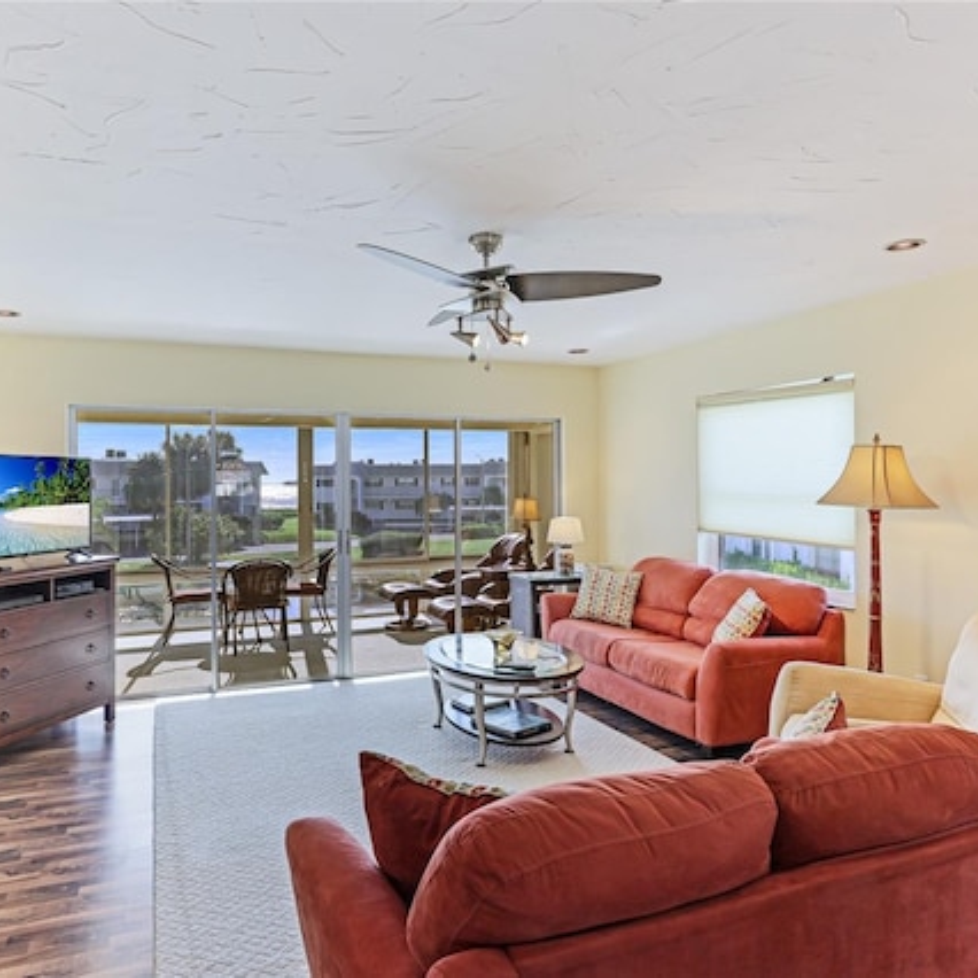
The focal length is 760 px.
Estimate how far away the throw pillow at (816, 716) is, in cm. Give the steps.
Edges: (781, 729), (845, 710)
Actual span ≈ 20.7 cm
Apparent span = √((845 - 781)² + (729 - 710)²) = 67 px
Distance from the camera = focal length · actual span / apparent span = 760 · 20.7 / 67 = 234.8 cm
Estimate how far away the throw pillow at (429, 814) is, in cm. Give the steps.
Edges: (409, 763), (409, 901)
Actual span ≈ 27.5 cm
Apparent span = 901 - 763 = 138 px
Distance from the camera = focal length · actual span / apparent span = 760 · 27.5 / 138 = 151.4 cm
